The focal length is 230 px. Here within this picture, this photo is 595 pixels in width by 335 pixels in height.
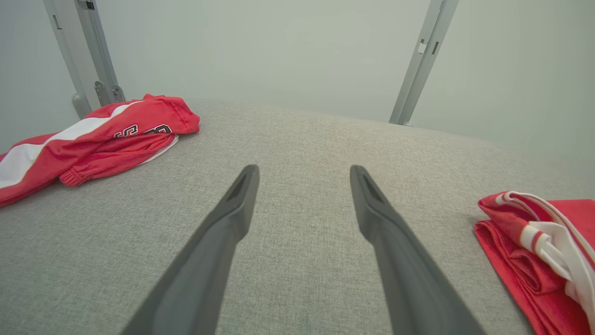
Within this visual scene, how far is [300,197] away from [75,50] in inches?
33.47

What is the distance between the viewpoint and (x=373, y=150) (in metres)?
0.340

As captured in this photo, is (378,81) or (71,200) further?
(378,81)

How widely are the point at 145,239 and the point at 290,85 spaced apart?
63.9 cm

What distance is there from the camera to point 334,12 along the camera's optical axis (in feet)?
2.020

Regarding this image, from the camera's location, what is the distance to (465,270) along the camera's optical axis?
0.644ft

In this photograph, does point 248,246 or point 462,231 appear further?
point 462,231

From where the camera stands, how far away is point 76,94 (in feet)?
2.127

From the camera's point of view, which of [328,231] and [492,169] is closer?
[328,231]

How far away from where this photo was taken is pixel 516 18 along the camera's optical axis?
581 mm

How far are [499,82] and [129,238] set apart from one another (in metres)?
0.960

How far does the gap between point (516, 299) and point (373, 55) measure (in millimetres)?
654

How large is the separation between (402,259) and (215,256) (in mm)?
55

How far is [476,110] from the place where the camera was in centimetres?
73.3

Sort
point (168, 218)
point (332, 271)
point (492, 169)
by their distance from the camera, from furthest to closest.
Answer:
point (492, 169)
point (168, 218)
point (332, 271)

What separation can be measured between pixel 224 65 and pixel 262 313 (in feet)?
2.374

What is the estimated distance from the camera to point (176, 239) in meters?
0.196

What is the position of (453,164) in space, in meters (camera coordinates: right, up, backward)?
(0.233, -0.006, -0.333)

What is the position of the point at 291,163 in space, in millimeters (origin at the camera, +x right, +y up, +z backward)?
(-7, -4, -293)

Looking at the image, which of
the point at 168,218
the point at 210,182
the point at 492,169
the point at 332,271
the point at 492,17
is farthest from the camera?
the point at 492,17

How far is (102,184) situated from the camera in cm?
24.0

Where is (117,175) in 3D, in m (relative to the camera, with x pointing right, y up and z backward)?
(-0.204, -0.017, -0.253)

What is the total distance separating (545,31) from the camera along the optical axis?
58.6 cm
